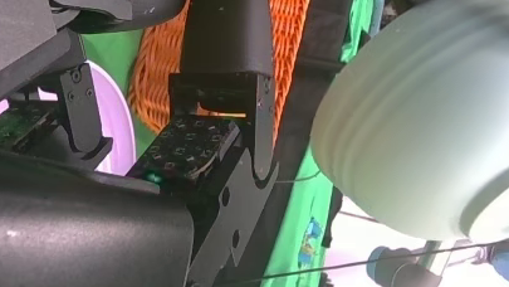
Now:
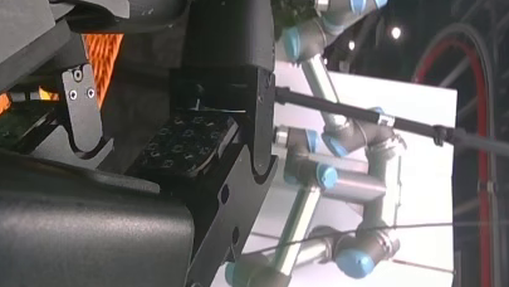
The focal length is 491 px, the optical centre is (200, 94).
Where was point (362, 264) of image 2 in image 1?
out of view
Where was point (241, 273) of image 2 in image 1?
[386, 272]
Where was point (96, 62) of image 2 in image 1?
[276, 61]
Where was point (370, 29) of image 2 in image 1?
out of view
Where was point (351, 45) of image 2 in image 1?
hidden
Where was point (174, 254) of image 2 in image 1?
on the gripper
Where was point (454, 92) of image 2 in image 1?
out of view
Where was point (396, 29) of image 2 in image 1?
out of view
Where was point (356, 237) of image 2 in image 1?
out of view
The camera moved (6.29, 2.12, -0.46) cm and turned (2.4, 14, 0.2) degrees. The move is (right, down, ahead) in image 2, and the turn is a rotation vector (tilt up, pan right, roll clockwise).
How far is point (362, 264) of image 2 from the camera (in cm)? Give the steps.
Match in image 1: out of view, so can't triangulate
Depth ~ 163.2 cm
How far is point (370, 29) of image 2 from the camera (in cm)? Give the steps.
Match in image 1: out of view, so can't triangulate
Depth ~ 574.3 cm
